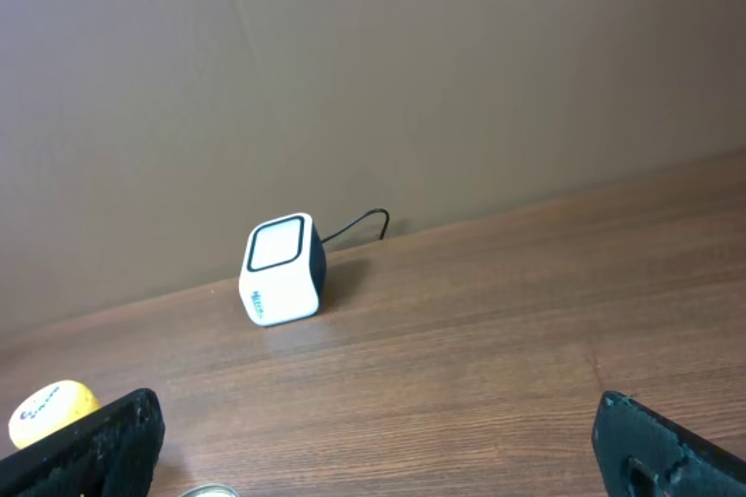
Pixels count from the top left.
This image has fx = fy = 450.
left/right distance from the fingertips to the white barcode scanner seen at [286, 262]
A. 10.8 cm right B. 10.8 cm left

B

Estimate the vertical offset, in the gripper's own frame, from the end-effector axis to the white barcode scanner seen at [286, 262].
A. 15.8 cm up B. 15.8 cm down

B

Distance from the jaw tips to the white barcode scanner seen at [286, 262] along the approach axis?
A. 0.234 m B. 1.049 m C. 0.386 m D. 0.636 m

C

